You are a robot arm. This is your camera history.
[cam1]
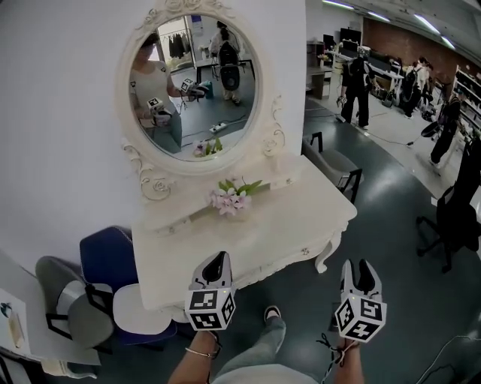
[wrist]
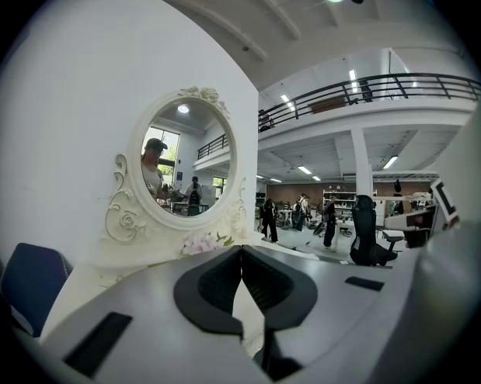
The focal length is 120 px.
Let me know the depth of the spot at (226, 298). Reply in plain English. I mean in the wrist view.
That's 8 cm.
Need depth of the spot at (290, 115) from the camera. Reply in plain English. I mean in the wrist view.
It's roughly 265 cm from the lens.
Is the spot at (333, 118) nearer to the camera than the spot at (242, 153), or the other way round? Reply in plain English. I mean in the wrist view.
That would be the spot at (242, 153).
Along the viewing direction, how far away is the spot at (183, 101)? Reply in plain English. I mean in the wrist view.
I'd estimate 43 cm.
